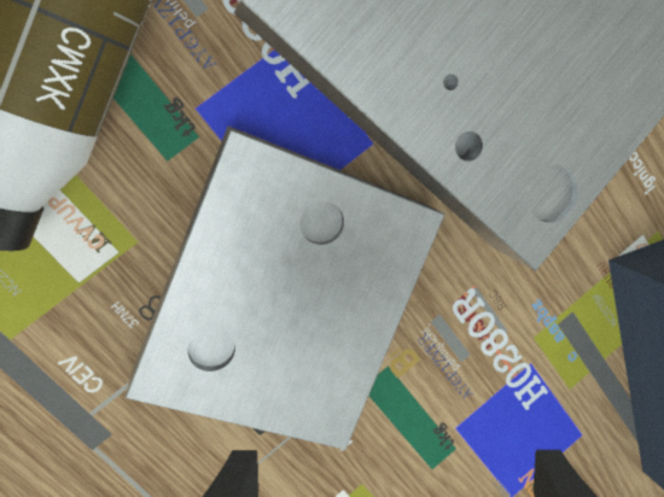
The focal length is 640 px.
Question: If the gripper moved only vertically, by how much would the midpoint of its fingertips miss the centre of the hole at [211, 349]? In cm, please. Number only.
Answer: 4

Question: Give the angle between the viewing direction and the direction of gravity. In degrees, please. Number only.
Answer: 19

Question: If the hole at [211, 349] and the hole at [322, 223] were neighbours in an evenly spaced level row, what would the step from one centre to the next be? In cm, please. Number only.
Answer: 6

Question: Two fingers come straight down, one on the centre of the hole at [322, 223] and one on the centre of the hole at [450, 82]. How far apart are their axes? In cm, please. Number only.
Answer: 7

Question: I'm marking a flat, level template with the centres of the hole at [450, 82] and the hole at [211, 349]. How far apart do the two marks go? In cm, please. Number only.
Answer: 13

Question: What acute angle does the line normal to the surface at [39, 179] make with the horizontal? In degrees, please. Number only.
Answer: 43

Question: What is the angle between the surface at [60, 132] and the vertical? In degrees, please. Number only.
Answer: 50

